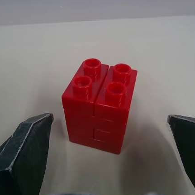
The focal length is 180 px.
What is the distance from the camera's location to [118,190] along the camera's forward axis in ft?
0.29

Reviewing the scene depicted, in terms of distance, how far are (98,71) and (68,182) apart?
59 mm

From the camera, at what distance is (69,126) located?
0.10 m

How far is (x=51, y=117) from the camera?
9.5 centimetres

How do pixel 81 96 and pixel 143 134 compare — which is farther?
pixel 143 134

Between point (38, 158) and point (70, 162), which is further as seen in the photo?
point (70, 162)

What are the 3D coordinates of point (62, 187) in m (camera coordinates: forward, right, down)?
(0.090, -0.018, 0.046)

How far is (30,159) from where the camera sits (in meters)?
0.07

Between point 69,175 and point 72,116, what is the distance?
32 millimetres

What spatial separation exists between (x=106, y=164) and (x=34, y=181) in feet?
0.14

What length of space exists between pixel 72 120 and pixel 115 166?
0.114 feet

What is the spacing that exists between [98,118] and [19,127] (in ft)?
0.12

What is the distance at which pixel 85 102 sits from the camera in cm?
8.2

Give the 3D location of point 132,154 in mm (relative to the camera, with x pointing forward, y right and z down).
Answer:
(102, 20, 33)

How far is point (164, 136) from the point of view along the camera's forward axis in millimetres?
109

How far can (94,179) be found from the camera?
9.3 centimetres

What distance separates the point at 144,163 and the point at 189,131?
32mm

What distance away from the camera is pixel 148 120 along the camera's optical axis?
11.7cm

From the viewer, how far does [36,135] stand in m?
0.07

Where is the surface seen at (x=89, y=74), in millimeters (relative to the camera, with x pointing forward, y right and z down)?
(91, -4, -12)
